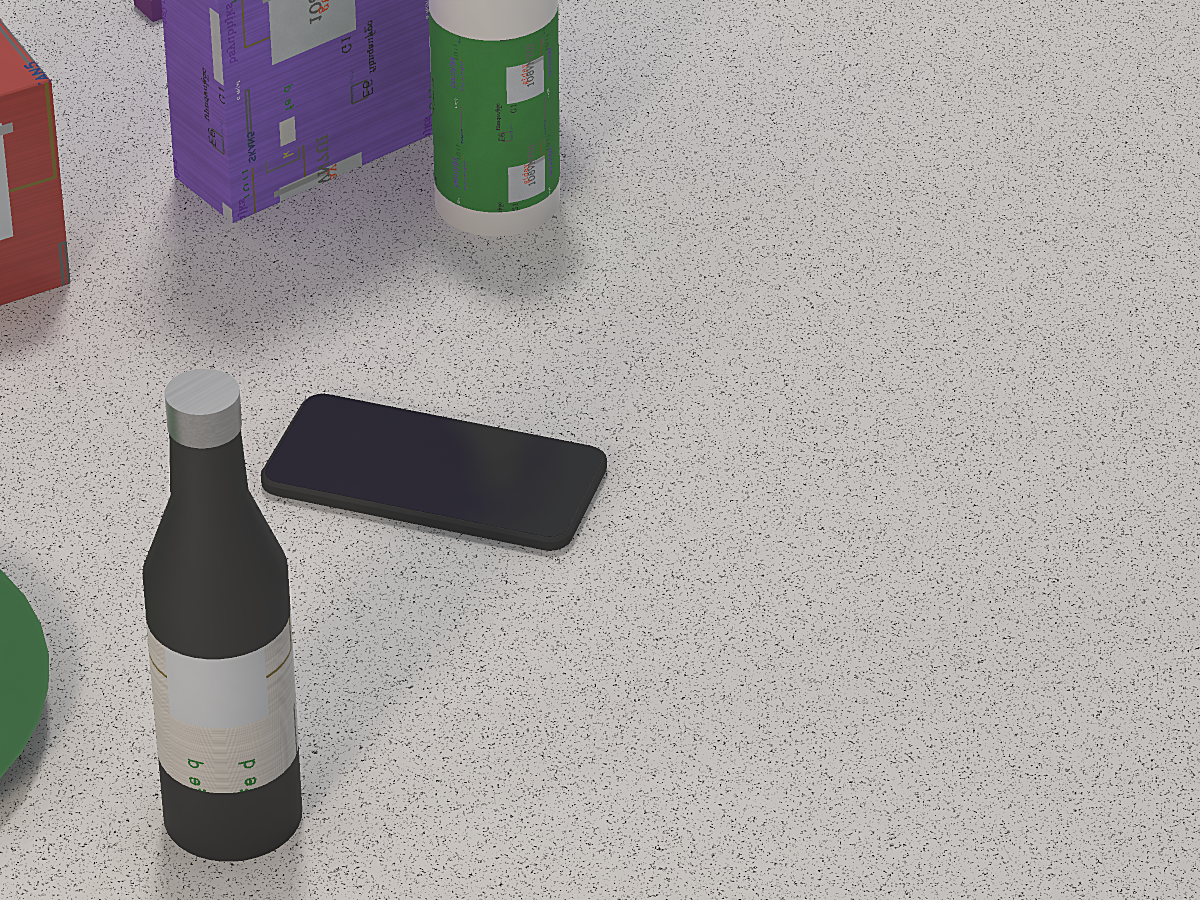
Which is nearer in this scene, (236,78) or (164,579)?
(164,579)

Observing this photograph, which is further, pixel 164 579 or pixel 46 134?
pixel 46 134

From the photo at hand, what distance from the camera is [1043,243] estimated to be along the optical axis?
2251mm

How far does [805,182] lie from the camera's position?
229.3cm

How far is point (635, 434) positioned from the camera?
6.992 ft

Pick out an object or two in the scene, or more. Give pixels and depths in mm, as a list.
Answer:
- phone (435,471): 2096 mm

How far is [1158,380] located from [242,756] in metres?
0.539

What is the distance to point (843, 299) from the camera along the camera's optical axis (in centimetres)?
221.5

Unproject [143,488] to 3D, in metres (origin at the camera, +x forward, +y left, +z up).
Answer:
(2.100, 0.215, -0.018)

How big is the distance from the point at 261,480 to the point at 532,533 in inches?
5.31

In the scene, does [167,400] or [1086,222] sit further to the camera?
[1086,222]

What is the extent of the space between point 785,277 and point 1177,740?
0.378m

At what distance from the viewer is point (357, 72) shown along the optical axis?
89.28 inches

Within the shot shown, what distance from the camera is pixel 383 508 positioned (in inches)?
81.79

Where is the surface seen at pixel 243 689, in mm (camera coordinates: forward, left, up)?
(1845, 147, -99)

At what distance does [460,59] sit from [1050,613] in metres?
0.416

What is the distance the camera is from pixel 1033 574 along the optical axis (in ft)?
6.726

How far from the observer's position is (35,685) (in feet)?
6.440
